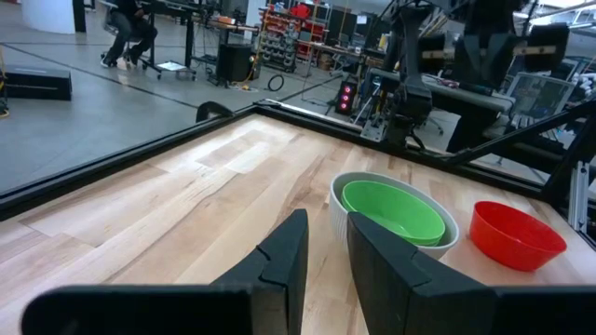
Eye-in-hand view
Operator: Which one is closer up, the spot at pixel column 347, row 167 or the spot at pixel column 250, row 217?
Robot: The spot at pixel column 250, row 217
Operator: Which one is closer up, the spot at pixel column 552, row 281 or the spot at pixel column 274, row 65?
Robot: The spot at pixel column 552, row 281
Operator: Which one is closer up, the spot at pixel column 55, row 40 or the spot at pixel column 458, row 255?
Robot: The spot at pixel column 458, row 255
